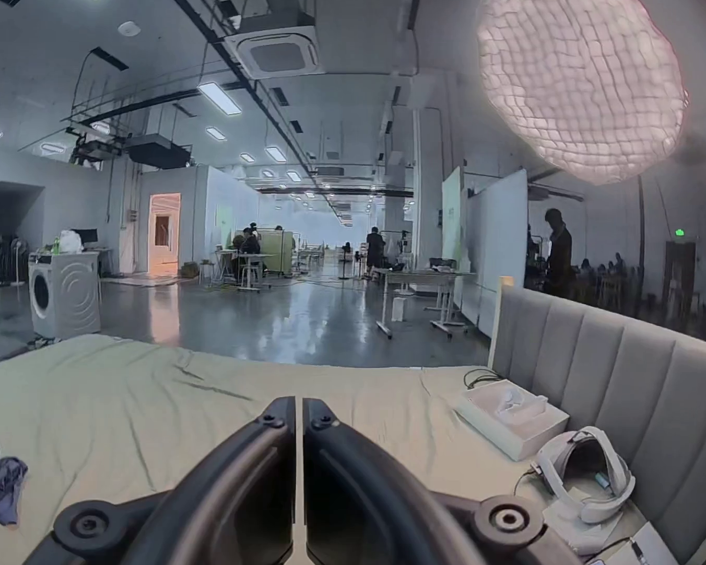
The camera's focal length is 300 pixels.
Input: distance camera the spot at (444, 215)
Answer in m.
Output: Around 4.64 m.
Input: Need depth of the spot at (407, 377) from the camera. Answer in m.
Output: Around 1.10 m.
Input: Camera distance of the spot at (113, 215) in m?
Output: Around 5.79 m.
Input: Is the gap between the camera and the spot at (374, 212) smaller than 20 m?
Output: Yes.
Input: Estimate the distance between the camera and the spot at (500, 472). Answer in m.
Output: Around 0.55 m.
